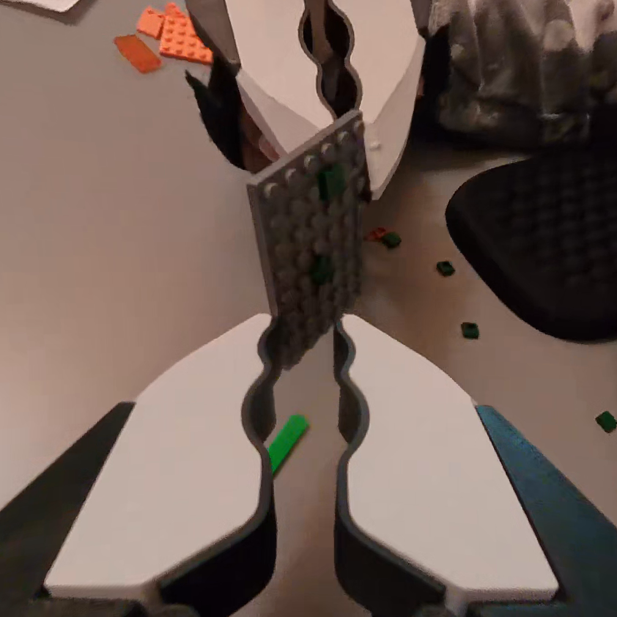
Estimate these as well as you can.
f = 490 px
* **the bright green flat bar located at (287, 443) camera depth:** 0.20 m.
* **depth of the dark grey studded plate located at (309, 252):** 0.14 m.
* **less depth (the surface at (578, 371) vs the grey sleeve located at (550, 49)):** The surface at (578, 371).
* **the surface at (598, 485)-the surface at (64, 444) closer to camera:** The surface at (64, 444).
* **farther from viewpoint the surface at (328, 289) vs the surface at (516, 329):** The surface at (516, 329).
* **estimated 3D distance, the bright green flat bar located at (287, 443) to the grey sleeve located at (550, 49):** 0.29 m.
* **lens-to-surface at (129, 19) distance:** 0.37 m.
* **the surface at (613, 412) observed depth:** 0.24 m.
